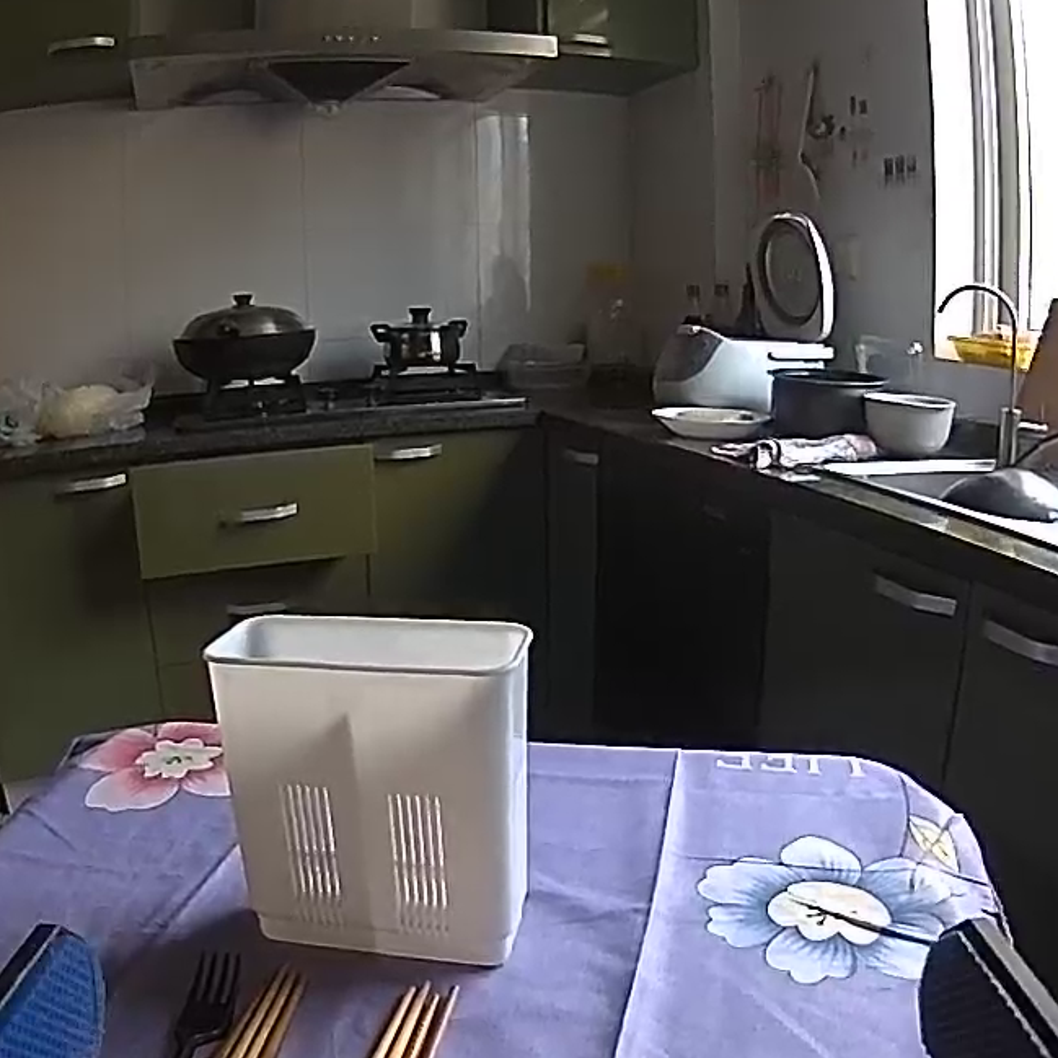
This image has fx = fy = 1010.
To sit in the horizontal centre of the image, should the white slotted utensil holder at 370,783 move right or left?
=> Right
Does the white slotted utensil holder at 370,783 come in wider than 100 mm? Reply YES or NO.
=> YES
